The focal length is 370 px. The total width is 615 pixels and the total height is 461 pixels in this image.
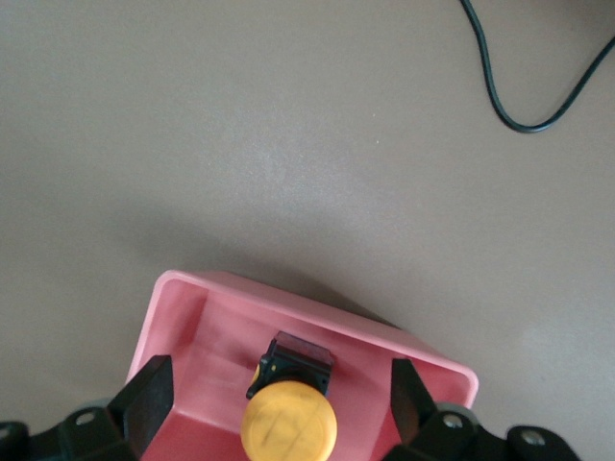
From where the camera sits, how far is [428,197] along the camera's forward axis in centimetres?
22.8

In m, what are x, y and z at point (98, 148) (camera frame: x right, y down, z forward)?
(-0.129, -0.051, 0.224)

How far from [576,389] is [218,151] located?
0.27m

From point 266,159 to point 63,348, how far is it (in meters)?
0.17

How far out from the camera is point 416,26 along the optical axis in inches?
8.84

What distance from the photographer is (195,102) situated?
0.736 ft

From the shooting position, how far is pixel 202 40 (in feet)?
0.73

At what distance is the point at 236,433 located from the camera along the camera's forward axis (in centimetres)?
22.6

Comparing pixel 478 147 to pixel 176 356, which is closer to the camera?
pixel 176 356

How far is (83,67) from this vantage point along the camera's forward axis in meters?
0.22

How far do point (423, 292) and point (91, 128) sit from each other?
0.23m

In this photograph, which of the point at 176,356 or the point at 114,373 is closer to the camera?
the point at 176,356

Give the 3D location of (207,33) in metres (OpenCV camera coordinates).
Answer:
(-0.062, -0.120, 0.223)

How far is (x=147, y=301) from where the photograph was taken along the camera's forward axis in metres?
0.23

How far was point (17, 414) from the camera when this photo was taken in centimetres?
22.8

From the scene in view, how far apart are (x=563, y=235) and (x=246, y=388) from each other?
0.715ft

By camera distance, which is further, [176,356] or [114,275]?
[114,275]

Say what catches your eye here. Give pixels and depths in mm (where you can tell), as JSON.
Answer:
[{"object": "pink bin", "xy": [317, 311]}, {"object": "yellow button", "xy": [286, 421], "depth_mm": 147}]
